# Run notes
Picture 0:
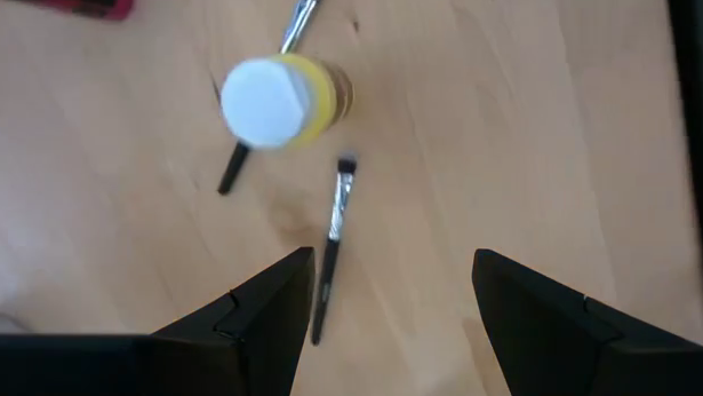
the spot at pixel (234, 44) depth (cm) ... 20.4
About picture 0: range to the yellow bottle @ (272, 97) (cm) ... 11.1
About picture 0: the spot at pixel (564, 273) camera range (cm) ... 22.1
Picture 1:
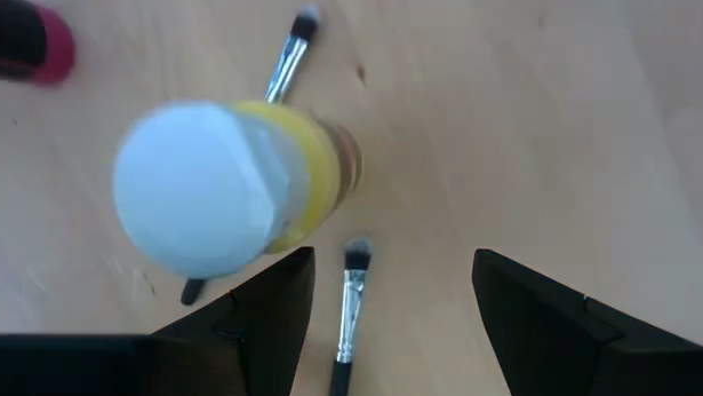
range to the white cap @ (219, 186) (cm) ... 5.4
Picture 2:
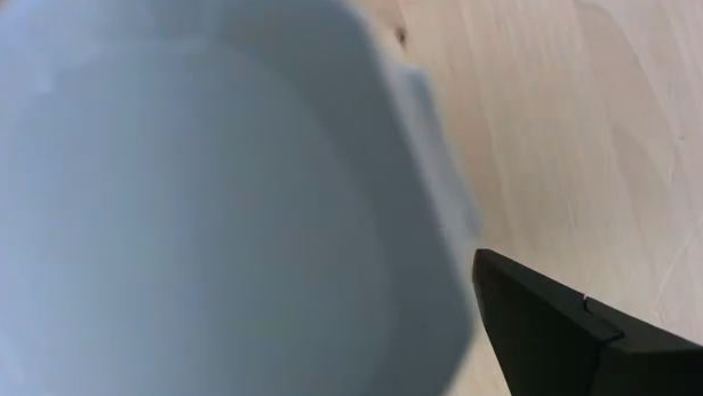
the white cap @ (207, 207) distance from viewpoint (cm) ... 11.7
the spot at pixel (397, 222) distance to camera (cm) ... 11.6
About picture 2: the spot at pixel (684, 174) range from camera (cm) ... 11.0
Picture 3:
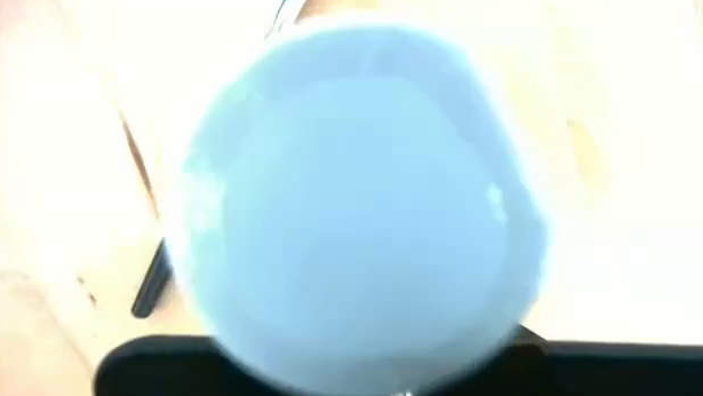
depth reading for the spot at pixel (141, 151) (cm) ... 12.1
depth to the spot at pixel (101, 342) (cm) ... 13.4
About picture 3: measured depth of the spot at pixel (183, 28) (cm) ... 11.4
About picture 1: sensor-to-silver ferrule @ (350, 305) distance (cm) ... 15.6
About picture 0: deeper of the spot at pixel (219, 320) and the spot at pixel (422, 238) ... spot at pixel (422, 238)
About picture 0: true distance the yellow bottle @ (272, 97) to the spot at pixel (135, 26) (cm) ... 15.3
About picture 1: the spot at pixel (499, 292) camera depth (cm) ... 8.9
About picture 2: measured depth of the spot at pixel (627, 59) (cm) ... 10.6
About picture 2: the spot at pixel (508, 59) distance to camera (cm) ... 10.7
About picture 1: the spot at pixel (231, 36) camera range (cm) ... 15.1
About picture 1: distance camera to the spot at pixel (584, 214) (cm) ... 14.4
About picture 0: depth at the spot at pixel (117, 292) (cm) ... 26.5
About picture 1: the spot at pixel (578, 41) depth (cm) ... 13.7
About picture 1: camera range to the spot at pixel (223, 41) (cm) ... 15.2
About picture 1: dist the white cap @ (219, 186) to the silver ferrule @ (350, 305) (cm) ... 11.4
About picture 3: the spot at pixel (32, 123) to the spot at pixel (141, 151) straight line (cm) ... 3.4
